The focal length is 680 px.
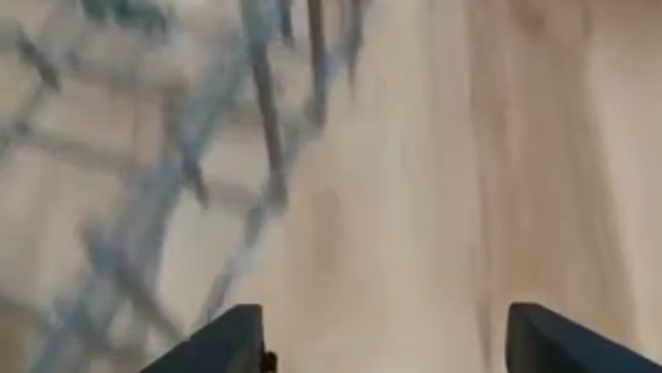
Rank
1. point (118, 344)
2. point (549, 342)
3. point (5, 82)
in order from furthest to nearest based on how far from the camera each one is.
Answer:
point (5, 82)
point (118, 344)
point (549, 342)

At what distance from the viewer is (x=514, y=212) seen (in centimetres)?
26.1

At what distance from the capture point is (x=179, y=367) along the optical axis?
8.0 cm

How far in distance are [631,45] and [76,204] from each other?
0.806ft

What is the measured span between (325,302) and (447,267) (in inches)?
1.84

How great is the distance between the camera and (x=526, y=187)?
267mm

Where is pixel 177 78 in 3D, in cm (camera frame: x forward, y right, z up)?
(29.5, -6.6, 4.6)

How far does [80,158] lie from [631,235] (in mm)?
218

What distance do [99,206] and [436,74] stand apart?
150 mm

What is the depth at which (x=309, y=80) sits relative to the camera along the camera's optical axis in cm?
29.5

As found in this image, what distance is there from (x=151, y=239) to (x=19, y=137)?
0.077m

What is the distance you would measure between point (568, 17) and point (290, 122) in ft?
0.450

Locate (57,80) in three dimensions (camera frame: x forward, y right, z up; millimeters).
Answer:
(295, -118, 45)

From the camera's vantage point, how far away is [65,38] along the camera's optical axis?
0.306 meters

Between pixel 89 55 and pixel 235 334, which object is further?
pixel 89 55

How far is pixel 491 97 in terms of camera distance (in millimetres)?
289

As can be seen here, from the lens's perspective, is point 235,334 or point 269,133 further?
point 269,133

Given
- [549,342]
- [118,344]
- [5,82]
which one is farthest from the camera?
[5,82]

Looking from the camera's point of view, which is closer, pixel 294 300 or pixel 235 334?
pixel 235 334

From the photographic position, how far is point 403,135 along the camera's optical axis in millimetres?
279

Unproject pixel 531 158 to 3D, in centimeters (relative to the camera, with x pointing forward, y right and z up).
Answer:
(27.4, 8.0, 1.1)

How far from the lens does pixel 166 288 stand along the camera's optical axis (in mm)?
246

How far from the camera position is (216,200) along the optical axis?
0.265 metres
